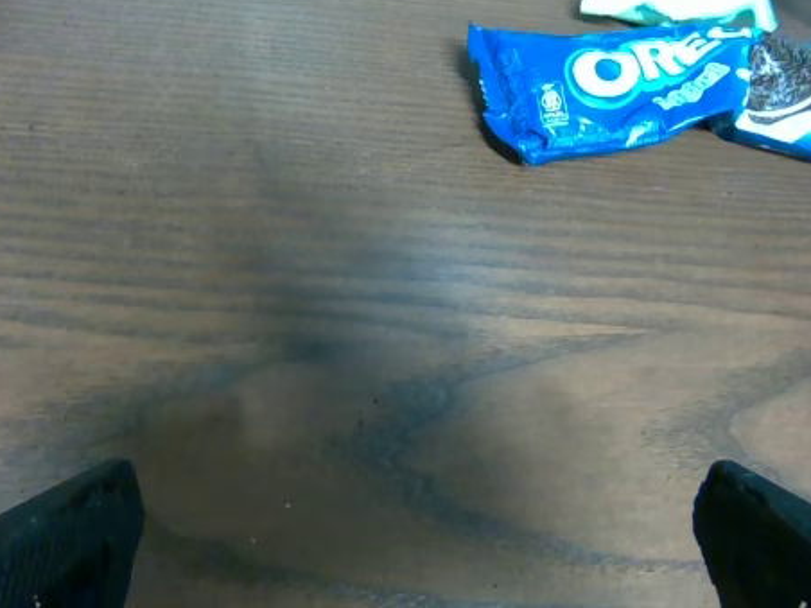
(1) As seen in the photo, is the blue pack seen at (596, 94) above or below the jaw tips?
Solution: Above
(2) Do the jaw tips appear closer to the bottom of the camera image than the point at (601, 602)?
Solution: No
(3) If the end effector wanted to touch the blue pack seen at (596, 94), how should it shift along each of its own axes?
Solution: Right 6.8 cm / up 4.1 cm / forward 15.6 cm
